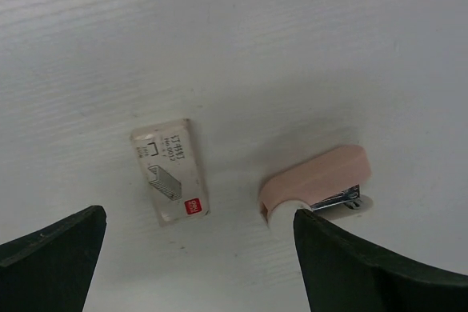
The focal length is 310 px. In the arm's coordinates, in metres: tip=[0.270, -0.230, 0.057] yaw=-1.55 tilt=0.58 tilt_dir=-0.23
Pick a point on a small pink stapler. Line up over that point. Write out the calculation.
Small pink stapler: pixel (316, 190)
Spot straight below the gripper: (192, 196)
Error right in the image: about 0.066 m
Error up in the image: about 0.004 m
Image right, in the arm's axes = (cos(yaw), sin(yaw)) = (cos(-1.55), sin(-1.55)) = (0.021, -1.000)
Image up, in the arm's axes = (-sin(yaw), cos(yaw)) = (1.000, 0.021)
Move = error right * image right + error up * image up = 0.066 * (0.021, -1.000) + 0.004 * (1.000, 0.021) = (0.005, -0.066) m
Goal = tip + move = (0.270, -0.230) + (0.005, -0.066) = (0.275, -0.296) m
Distance to move = sqrt(0.005^2 + (-0.066)^2) = 0.066 m
Lined up before the move (within 0.02 m)? 0.066 >= 0.02, so no
